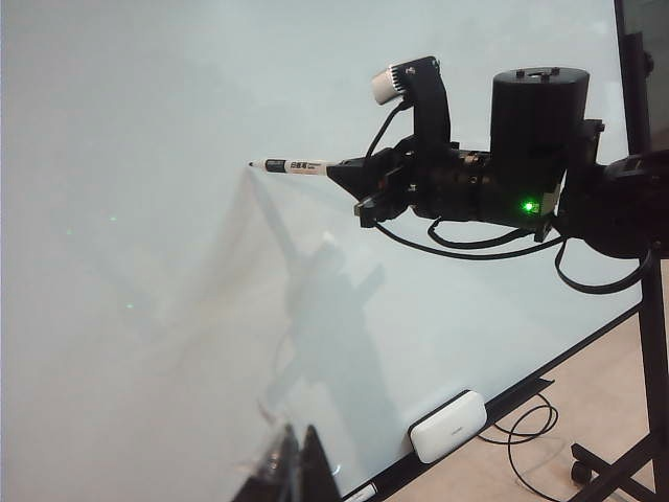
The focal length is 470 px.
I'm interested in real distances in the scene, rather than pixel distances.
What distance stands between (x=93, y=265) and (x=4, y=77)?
189 millimetres

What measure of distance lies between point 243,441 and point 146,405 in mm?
132

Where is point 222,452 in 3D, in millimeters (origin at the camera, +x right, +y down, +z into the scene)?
(-152, 250, 595)

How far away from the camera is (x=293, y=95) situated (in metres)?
0.542

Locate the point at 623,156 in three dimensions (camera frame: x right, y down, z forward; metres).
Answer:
(0.469, -0.161, 0.800)

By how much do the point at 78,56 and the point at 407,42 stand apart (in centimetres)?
36.5

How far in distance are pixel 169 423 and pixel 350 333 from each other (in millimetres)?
246

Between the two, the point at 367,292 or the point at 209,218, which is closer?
the point at 209,218

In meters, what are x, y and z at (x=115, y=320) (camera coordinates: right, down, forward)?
(-0.245, 0.073, 0.511)

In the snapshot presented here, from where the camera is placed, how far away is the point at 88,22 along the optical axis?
44.7 centimetres

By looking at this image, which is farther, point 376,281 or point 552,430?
point 552,430

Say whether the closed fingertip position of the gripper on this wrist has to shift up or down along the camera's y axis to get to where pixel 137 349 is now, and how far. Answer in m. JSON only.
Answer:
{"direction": "down", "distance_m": 0.070}

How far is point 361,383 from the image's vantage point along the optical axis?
0.664 m

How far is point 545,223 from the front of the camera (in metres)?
0.346

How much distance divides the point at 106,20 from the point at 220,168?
0.564 feet

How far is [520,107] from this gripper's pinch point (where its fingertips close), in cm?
29.1

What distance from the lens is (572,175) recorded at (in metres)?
0.326

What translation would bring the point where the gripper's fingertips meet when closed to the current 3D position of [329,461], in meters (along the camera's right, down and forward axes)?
(-0.010, 0.256, 0.573)

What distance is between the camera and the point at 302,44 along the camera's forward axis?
535mm

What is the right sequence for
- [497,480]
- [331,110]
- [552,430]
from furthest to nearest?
[552,430], [497,480], [331,110]

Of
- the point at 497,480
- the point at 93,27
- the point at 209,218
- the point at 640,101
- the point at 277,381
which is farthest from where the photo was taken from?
the point at 497,480

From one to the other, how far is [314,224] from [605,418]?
1.394m

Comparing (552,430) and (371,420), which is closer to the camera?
(371,420)

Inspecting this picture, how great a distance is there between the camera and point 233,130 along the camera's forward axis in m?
0.523

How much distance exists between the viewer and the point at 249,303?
0.571 m

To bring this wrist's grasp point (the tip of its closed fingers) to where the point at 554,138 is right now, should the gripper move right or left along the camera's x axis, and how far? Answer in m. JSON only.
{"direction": "right", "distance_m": 0.150}

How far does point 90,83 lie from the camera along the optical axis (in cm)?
45.8
